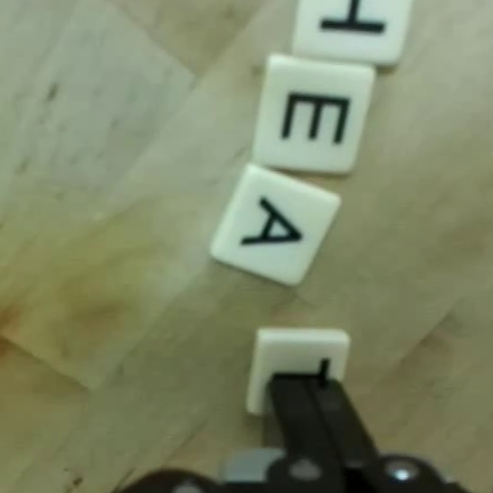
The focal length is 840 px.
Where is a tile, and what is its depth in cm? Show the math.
Pixel: (317, 93)
Endpoints: (305, 170), (321, 62)
Size in the image = √((321 - 305)² + (170 - 62)²) = 109 px
Actual size ≈ 1.8 cm
Distance = focal length · actual size / size in the image = 840 · 1.8 / 109 = 13.9 cm
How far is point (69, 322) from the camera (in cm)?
16.3
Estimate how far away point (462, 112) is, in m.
0.151
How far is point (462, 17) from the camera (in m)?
0.143
